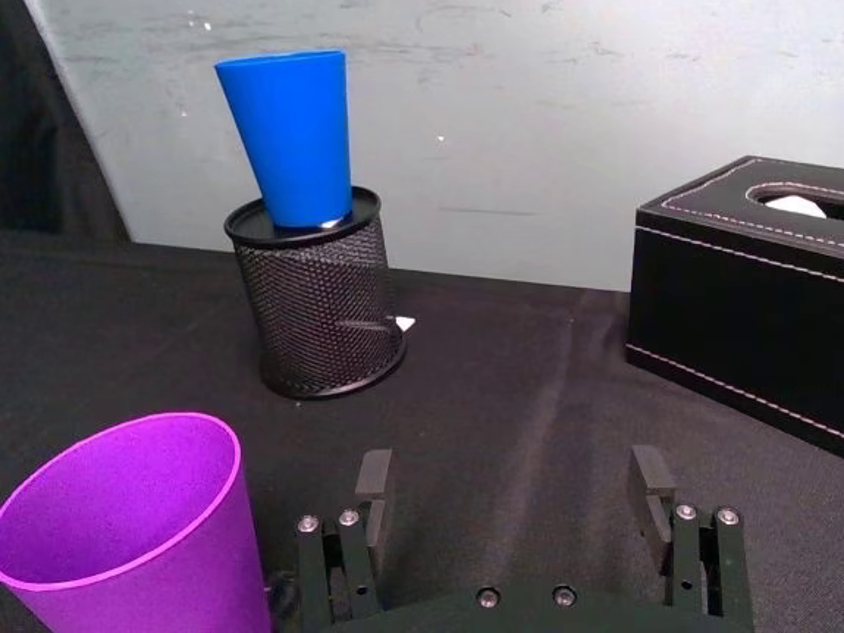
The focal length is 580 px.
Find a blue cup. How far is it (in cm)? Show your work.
Position in the image: (285, 97)
Endpoints: (279, 54), (289, 226)
Apparent size = √((289 − 279)² + (226 − 54)²) = 172 px
Physical size ≈ 8.5 cm
Distance = focal length × physical size / apparent size = 580 × 8.5 / 172 = 28.7 cm
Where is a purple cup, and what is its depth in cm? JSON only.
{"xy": [128, 536], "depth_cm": 19.2}
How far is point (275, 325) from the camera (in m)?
0.311
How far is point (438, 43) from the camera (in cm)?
64.9
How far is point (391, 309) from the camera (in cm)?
34.4
